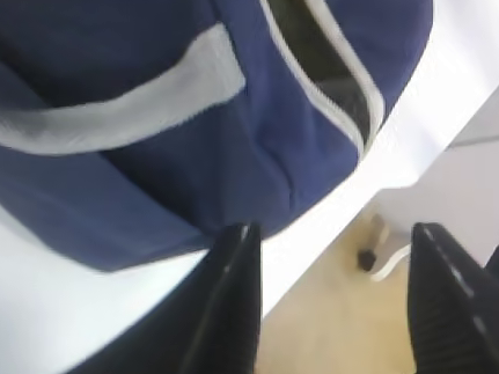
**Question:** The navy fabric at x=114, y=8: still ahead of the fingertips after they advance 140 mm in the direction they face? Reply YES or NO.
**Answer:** NO

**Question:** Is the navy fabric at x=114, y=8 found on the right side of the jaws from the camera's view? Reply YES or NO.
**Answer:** NO

